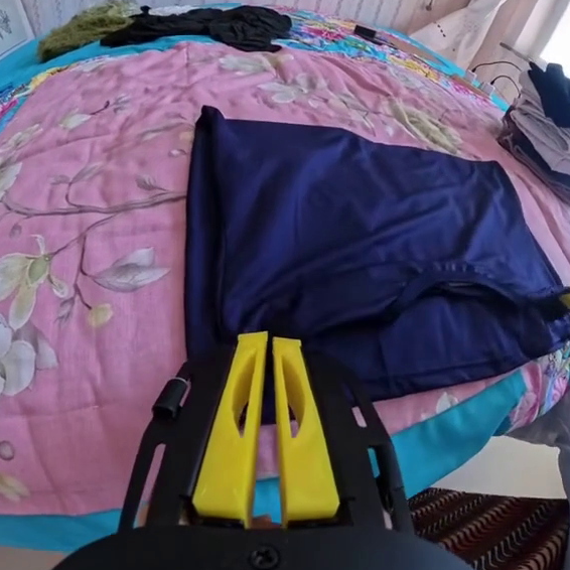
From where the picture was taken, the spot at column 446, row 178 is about 38.6 centimeters away.
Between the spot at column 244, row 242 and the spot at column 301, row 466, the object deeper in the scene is the spot at column 244, row 242.
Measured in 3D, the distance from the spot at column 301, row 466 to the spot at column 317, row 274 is 19.0 centimeters.
